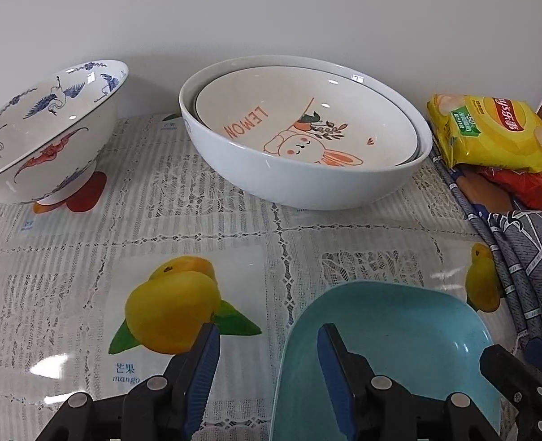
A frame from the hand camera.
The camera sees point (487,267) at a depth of 18.6 cm.
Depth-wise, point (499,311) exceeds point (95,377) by 5.3 cm.
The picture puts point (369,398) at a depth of 6.5 cm.
